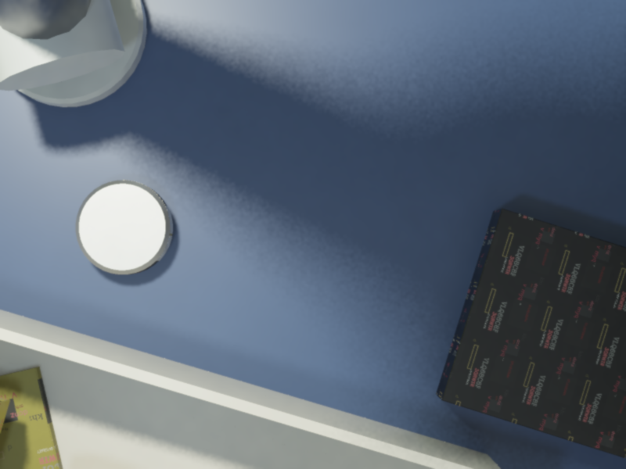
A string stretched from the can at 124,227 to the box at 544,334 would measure 0.4 m.
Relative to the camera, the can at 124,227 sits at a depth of 1.4 m.
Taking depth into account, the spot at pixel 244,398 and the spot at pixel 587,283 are 0.3 m apart.
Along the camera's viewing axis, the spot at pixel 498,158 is 1.4 m out.
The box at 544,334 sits 1.3 m from the camera.
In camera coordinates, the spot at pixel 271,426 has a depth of 1.4 m.
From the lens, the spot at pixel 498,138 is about 1.4 m away.
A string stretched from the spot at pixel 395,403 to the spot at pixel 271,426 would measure 0.1 m.
